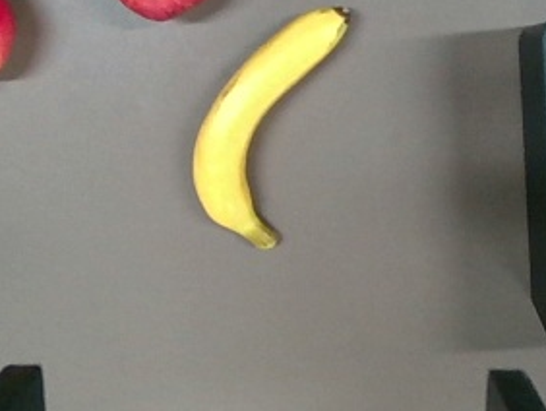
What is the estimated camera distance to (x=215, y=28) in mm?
564

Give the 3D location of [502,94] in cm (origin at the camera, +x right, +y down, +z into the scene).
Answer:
(17.5, -8.5, 55.7)

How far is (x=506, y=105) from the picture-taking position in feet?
1.835

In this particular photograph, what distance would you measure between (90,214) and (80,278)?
0.054m

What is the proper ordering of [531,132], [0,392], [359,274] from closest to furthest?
[0,392]
[531,132]
[359,274]

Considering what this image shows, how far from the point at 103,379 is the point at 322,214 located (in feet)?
0.754

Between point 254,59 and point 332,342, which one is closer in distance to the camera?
point 254,59

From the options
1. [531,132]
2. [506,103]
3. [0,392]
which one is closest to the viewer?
[0,392]

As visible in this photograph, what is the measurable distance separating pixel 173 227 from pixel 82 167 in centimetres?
8.6

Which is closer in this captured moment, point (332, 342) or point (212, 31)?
point (212, 31)

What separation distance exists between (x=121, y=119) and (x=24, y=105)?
0.254 ft

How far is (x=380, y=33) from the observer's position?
0.554 m

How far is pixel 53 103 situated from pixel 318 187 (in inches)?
8.54

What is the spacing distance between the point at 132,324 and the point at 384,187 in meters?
0.234

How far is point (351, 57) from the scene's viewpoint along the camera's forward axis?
56.0 cm

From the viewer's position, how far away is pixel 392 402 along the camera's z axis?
628 mm

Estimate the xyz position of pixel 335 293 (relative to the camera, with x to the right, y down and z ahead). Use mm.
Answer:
(51, 69, 609)

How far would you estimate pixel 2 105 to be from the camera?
594 millimetres

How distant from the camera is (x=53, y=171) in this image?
1.980 ft

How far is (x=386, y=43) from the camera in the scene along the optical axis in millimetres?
555

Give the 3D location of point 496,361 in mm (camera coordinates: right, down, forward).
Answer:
(181, 125, 612)

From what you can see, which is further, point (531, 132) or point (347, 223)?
point (347, 223)

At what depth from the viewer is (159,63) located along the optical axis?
22.61 inches
